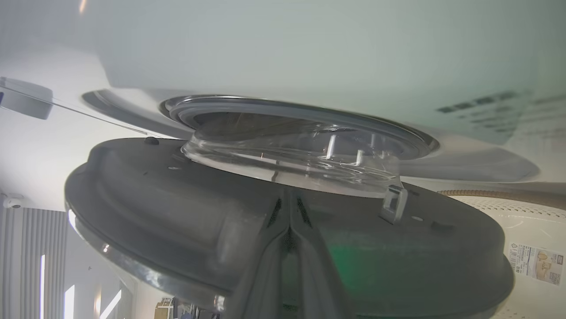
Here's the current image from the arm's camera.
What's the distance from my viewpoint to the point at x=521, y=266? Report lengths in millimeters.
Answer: 368 mm.
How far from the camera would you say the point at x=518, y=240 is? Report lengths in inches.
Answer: 15.0 in.
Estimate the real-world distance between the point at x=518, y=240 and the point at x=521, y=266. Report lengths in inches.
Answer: 1.8 in.
